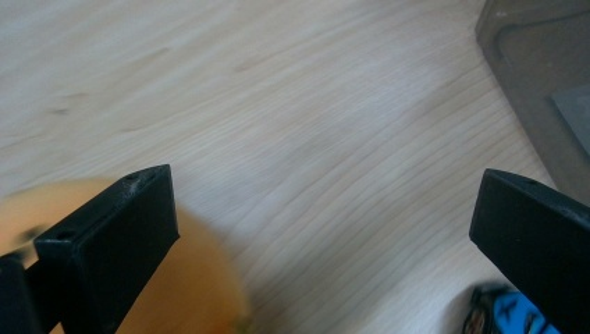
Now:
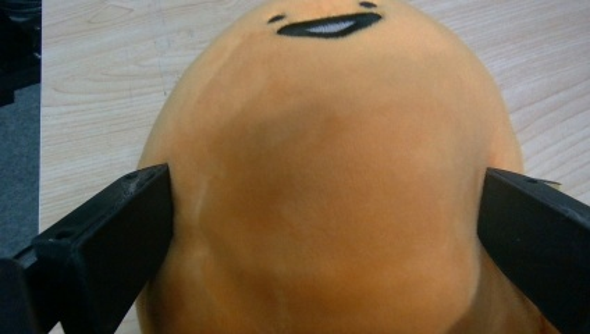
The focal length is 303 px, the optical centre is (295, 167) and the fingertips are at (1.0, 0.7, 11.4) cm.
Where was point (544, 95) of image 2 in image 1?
[326, 171]
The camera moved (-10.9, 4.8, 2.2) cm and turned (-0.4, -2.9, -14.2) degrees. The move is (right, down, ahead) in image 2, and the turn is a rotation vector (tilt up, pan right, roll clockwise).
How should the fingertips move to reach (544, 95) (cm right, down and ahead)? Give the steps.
In image 1: (326, 171)
Lens distortion: small
Corrected for the turn = (326, 171) rotated by (0.4, 2.9, 14.2) degrees = (340, 178)
Shift in x = 340 - 544 = -204 px
Pixels from centre = 340 - 295 = 45 px
Depth = (focal length · move right - pixels from centre · move ahead) / shift = (303 · (-10.9) - 45 · 2.2) / (-204) = (-3302.7 - 99) / (-204) = -3401.7 / (-204) = 16.7 cm
Right of the camera ≈ 13.9 cm
Down from the camera ≈ -4.0 cm
From the fingertips = (right, down, depth) - fingertips = (13.9, -4.0, 16.7) - (1.0, 0.7, 11.4) = (12.9, -4.7, 5.3) cm
Between the fingers? no
